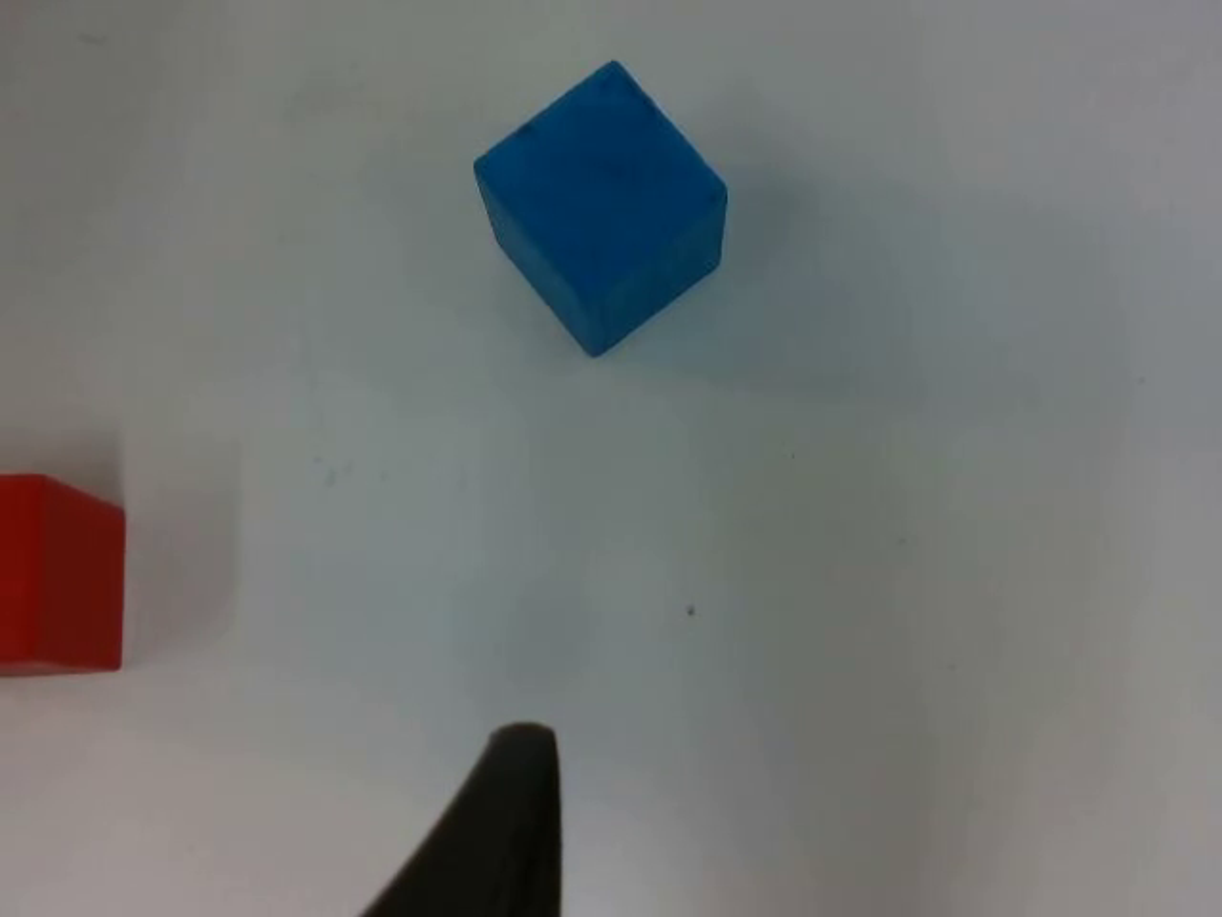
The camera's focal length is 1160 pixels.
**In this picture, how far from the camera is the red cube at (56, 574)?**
0.300 m

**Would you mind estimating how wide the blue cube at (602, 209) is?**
0.062 m

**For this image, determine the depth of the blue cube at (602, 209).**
0.306 m

